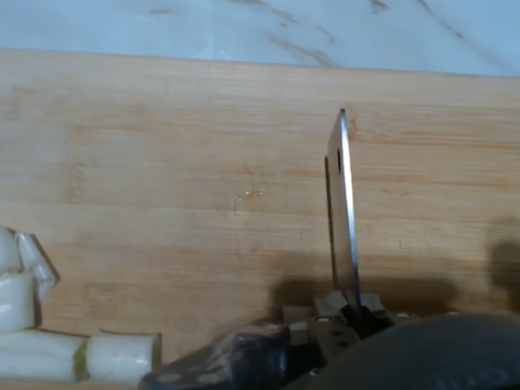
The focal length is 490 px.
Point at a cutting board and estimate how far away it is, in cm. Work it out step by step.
Pixel: (139, 157)
Edges: (264, 316), (278, 65)
Size in the image = sqrt((278 - 264)**2 + (316 - 65)**2) = 251 px
Real size ~ 13.1 cm
Depth = focal length * real size / size in the image = 490 * 13.1 / 251 = 25.6 cm
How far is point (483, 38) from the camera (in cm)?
27.9
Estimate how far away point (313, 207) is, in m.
0.257
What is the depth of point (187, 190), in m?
0.255
